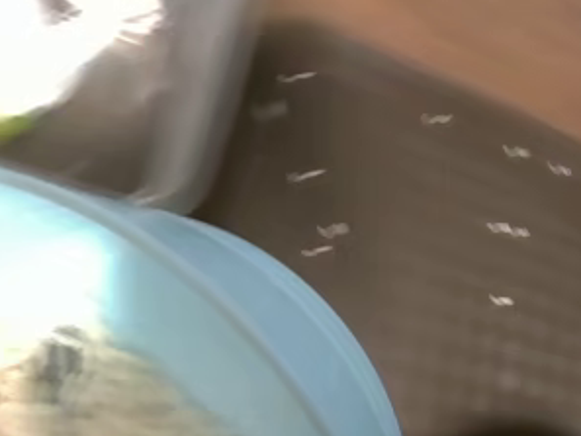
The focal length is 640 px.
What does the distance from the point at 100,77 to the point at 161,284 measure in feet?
0.695

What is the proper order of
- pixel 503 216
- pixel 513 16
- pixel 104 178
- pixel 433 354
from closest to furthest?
pixel 104 178
pixel 433 354
pixel 503 216
pixel 513 16

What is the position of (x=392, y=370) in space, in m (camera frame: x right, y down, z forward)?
(0.053, 0.080, 0.326)

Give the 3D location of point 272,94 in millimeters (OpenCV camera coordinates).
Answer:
(-8, -64, 345)

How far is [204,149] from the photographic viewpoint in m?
0.326

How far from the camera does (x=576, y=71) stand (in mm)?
427

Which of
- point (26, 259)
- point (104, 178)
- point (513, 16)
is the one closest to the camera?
point (26, 259)

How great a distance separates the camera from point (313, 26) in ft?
1.197

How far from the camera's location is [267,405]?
11.8cm

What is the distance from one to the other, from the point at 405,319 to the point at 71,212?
24.1 centimetres

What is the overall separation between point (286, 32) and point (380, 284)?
146 mm

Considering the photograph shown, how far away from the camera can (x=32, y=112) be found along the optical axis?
0.960 feet

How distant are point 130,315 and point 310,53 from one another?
0.256 meters

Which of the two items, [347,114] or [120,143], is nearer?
[120,143]

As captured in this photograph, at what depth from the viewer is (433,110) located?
376mm

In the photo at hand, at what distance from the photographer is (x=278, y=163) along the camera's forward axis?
33.6cm

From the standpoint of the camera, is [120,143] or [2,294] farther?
[120,143]

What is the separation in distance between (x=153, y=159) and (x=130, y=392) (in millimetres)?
195

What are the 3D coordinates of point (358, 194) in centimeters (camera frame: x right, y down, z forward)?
(3.8, -1.3, 34.6)

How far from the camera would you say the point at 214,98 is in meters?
0.334

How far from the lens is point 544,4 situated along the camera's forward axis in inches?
17.00

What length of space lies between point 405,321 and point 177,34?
0.187 metres

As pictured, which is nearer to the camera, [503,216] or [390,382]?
[390,382]
